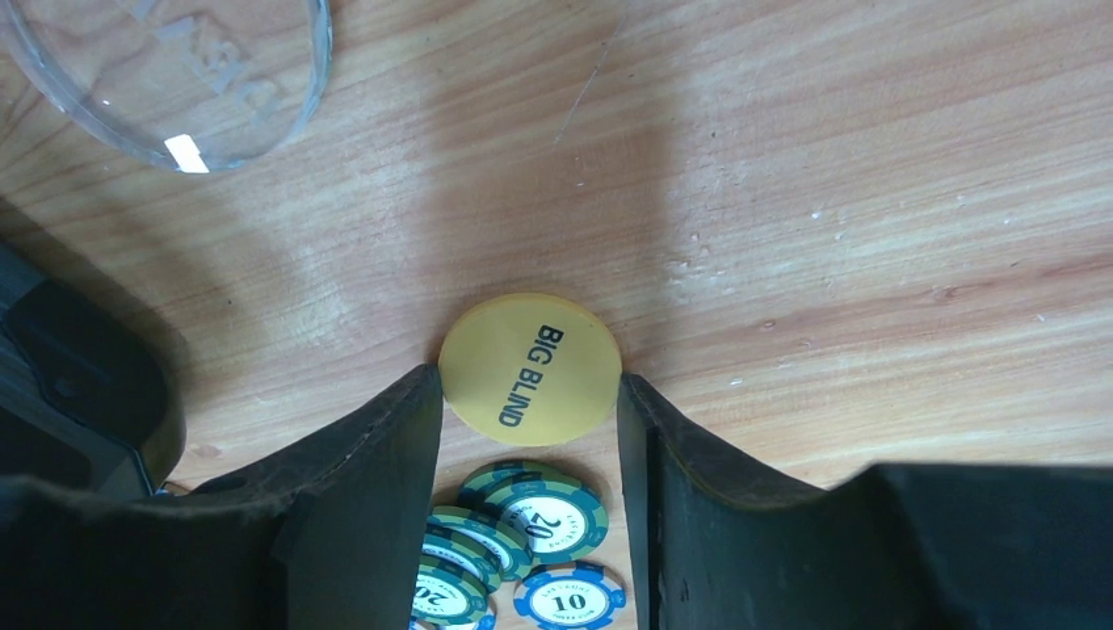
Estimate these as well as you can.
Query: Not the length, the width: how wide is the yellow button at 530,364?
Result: around 46 mm
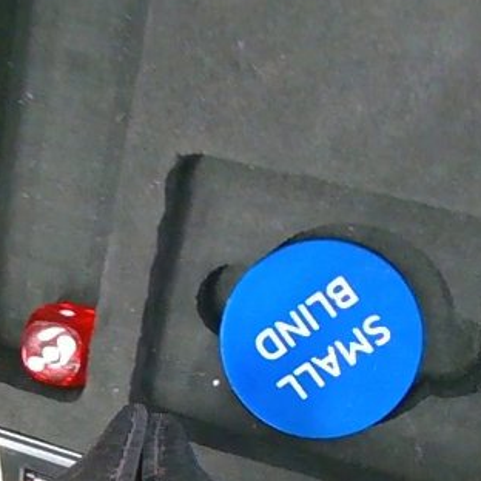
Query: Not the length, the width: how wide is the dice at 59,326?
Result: around 18 mm
